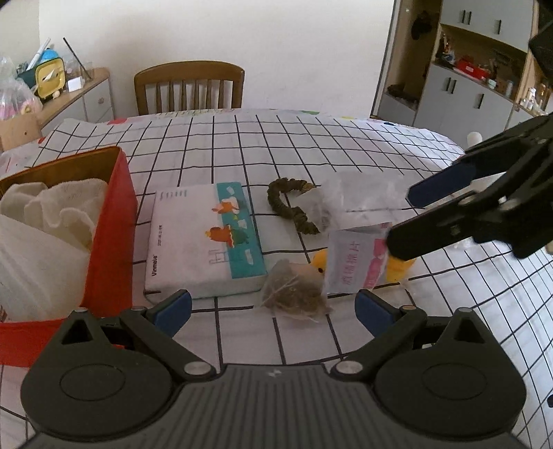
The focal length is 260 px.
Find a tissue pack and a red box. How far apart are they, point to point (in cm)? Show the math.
Tissue pack: at (207, 241), depth ≈ 18.5 cm
Red box: at (110, 227), depth ≈ 14.9 cm
Offset in the image plane ≈ 6.1 cm
Depth offset = 18.5 - 14.9 = 3.6 cm
Total distance = sqrt(offset in the image plane^2 + depth offset^2) = sqrt(6.1^2 + 3.6^2) = 7.1 cm
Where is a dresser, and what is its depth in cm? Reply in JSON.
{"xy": [82, 100], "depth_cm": 58.0}
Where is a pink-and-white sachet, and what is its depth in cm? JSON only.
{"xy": [356, 262], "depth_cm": 17.0}
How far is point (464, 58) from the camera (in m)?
1.525
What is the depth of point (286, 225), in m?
0.238
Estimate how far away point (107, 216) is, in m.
0.145
